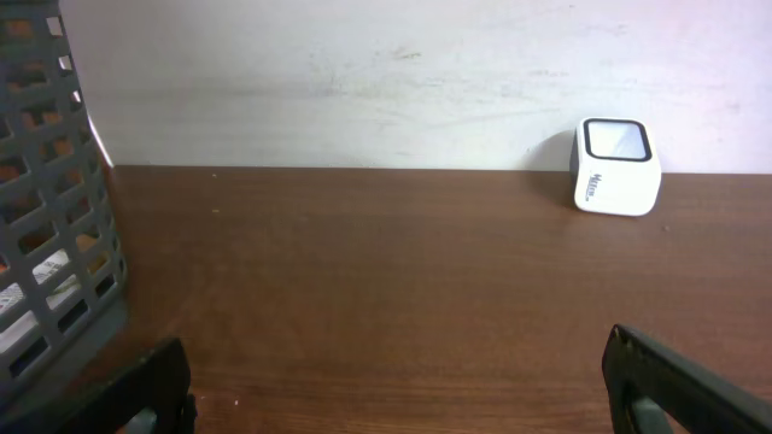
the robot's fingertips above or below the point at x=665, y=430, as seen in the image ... above
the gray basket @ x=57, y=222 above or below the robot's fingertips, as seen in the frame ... above
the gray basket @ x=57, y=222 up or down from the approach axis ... down
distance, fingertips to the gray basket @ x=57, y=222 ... 271 millimetres
